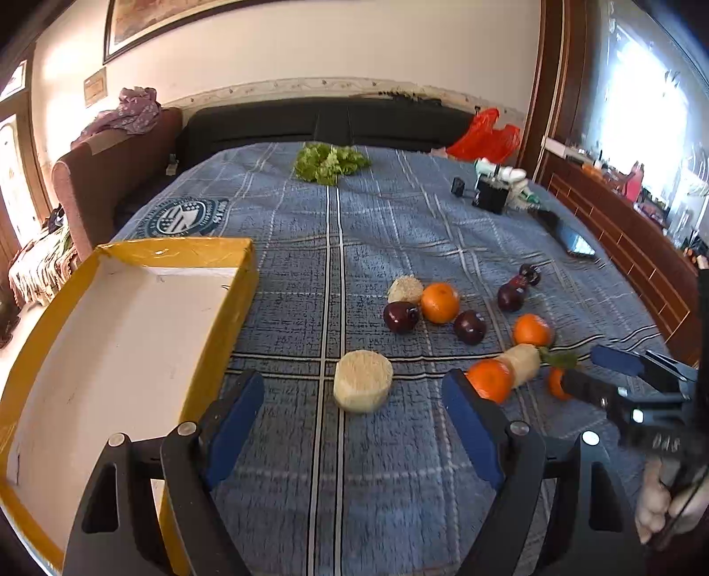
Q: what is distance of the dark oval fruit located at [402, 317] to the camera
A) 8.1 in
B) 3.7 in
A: A
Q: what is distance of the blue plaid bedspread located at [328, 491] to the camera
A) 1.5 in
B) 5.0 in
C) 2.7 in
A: B
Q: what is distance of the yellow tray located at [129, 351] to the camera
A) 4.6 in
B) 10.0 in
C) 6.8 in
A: C
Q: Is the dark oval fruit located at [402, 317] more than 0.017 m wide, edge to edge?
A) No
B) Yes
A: B
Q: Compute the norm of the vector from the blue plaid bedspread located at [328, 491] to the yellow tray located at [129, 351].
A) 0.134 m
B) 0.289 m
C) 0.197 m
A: C
